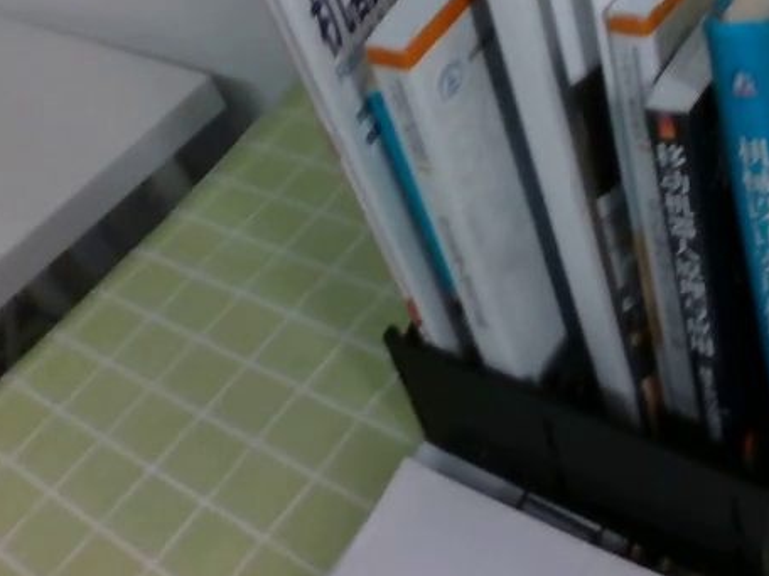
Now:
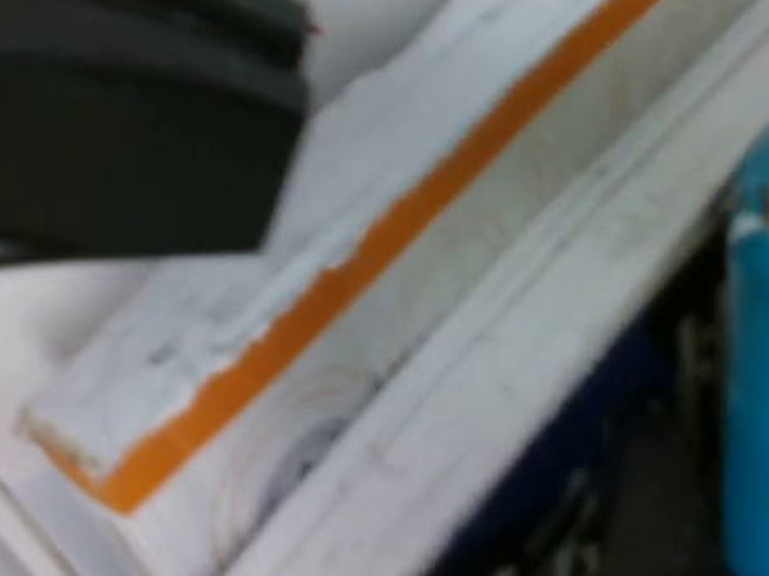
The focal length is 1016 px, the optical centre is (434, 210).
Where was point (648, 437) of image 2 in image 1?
on the gripper
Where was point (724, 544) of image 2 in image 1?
on the gripper
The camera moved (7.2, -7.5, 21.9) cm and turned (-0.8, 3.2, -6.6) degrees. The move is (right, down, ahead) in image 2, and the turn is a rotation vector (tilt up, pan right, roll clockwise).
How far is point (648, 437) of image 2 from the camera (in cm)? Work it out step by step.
Same point in image 1: it moves with the camera, so can't triangulate
Estimated depth ≈ 10.5 cm
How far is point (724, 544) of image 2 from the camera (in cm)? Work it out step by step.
Same point in image 1: it moves with the camera, so can't triangulate
Estimated depth ≈ 8.5 cm
